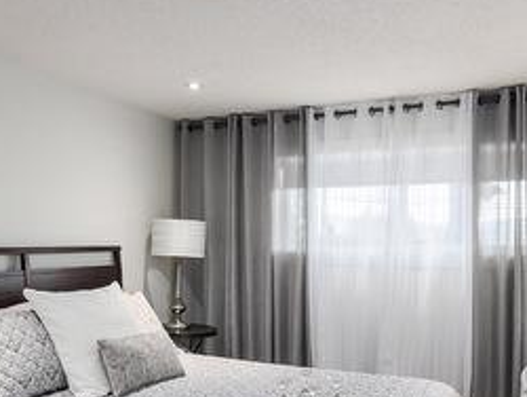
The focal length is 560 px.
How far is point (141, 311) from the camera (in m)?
3.375
